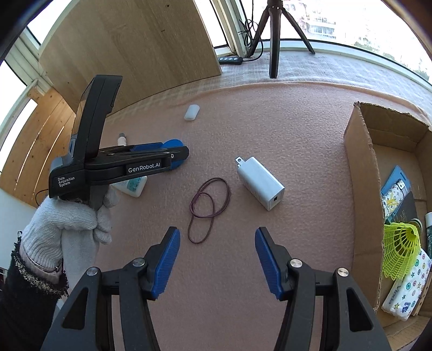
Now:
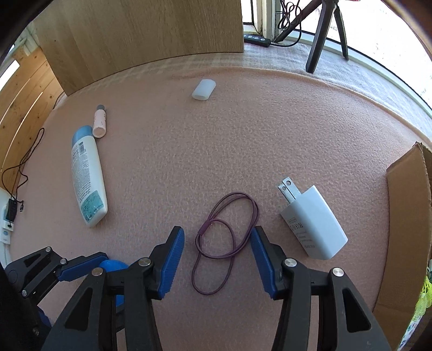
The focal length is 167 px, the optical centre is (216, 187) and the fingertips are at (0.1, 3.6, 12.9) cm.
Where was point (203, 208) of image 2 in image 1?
[194, 187]
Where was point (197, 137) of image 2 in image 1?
[189, 145]
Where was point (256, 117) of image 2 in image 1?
[226, 124]
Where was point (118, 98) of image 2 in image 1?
[133, 127]
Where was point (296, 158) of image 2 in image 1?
[254, 146]
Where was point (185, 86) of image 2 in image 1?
[180, 111]
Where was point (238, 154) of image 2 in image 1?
[215, 151]
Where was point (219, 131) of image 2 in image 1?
[202, 139]
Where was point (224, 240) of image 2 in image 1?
[207, 205]
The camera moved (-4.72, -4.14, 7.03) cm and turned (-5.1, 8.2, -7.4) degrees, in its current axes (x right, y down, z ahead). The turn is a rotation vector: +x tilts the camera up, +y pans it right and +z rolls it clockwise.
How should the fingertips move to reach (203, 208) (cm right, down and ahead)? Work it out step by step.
Match in image 1: (194, 187)
Lens distortion: small
Corrected for the turn = (194, 187) rotated by (5.1, -8.2, 7.4) degrees = (170, 167)
Disparity in y = 167 - 208 = -41 px
Pixels from centre = 167 - 187 = -20 px
Depth = (focal length · move down - pixels from centre · move ahead) / disparity = (167 · (-4.14) - (-20) · 7.03) / (-41) = (-691.38 - (-140.6)) / (-41) = -550.78 / (-41) = 13.4 cm
Right of the camera = (x - centre x) · depth / focal length = (203 - 216) · 13.4 / 167 = -1.0 cm
Down from the camera = (y - centre y) · depth / focal length = (208 - 187) · 13.4 / 167 = 1.7 cm
From the fingertips = (right, down, depth) - fingertips = (-1.0, 1.7, 13.4) - (0.1, 3.6, 12.9) = (-1.1, -1.9, 0.5) cm
Is that point where the fingertips would close? maybe
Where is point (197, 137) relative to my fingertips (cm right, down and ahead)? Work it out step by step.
Match in image 1: (189, 145)
Lens distortion: small
Corrected for the turn = (189, 145) rotated by (5.1, -8.2, 7.4) degrees = (170, 122)
Disparity in x = 170 - 197 = -27 px
Pixels from centre = 170 - 216 = -46 px
Depth = (focal length · move right - pixels from centre · move ahead) / disparity = (167 · (-4.72) - (-46) · 7.03) / (-27) = (-788.24 - (-323.38)) / (-27) = -464.86 / (-27) = 17.2 cm
Right of the camera ≈ -2.0 cm
Down from the camera ≈ -5.3 cm
From the fingertips = (right, down, depth) - fingertips = (-2.0, -5.3, 17.2) - (0.1, 3.6, 12.9) = (-2.1, -8.9, 4.3) cm
Is that point where the fingertips would close? no
